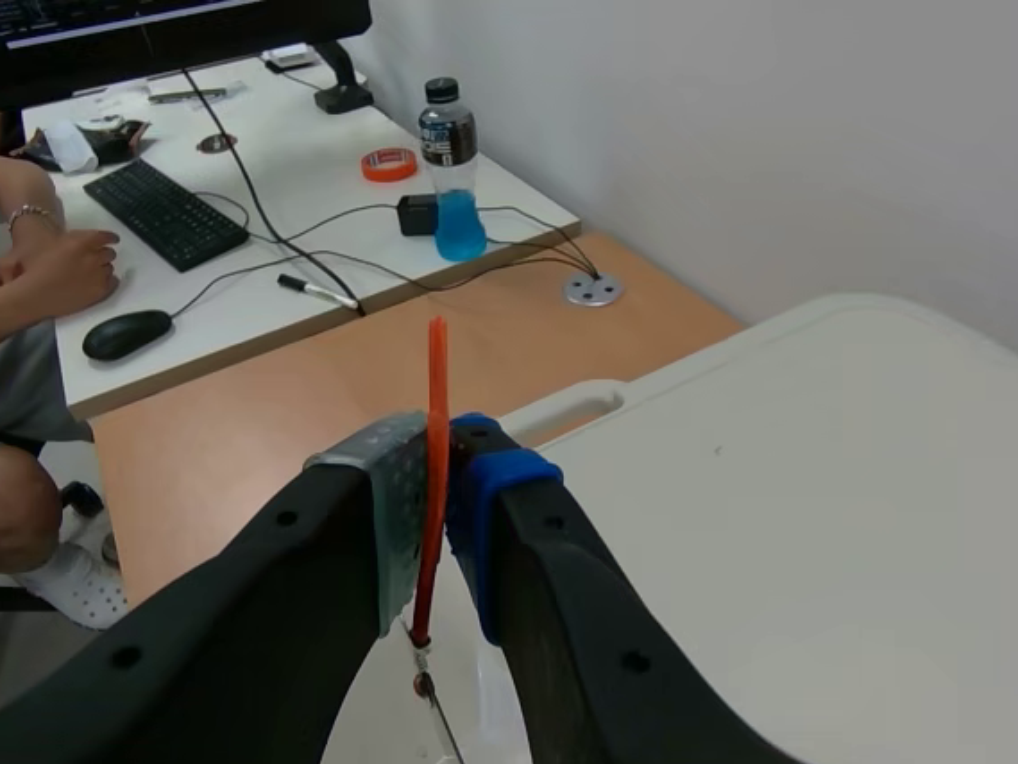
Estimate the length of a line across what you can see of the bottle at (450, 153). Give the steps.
Physical span ≈ 22.4 cm
Edge pixels: (442, 77), (462, 261)
Span in pixels = sqrt((462 - 442)^2 + (261 - 77)^2) = 185 px
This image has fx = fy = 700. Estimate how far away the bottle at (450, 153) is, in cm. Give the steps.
Depth = focal length * physical span / span in pixels = 700 * 22.4 / 185 = 84.8 cm
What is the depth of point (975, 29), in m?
0.490
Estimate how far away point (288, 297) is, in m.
0.896
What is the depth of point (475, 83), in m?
1.120
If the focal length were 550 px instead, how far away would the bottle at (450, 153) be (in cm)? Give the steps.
Depth = focal length * physical span / span in pixels = 550 * 22.4 / 185 = 66.6 cm
